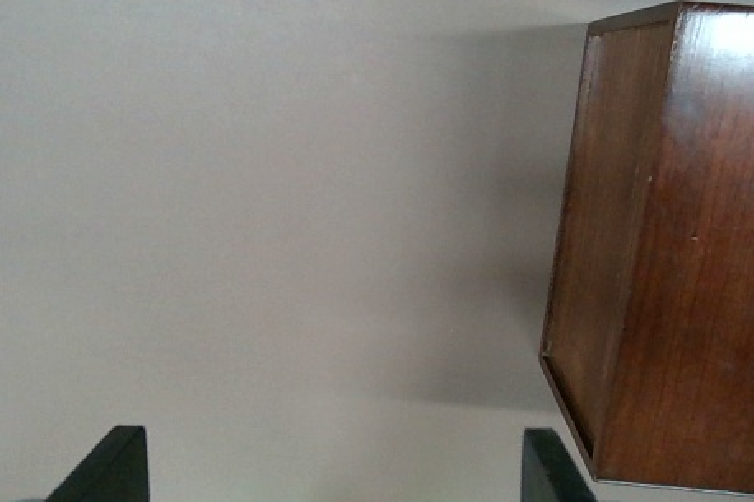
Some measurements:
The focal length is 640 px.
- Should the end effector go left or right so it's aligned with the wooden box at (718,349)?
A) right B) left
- A
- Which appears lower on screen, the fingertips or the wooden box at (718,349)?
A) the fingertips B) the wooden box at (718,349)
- A
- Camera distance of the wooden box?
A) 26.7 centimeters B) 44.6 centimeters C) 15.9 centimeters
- B
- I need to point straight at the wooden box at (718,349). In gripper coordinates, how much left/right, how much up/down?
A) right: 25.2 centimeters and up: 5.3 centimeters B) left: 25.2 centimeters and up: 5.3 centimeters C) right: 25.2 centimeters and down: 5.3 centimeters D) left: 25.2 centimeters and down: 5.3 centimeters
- C
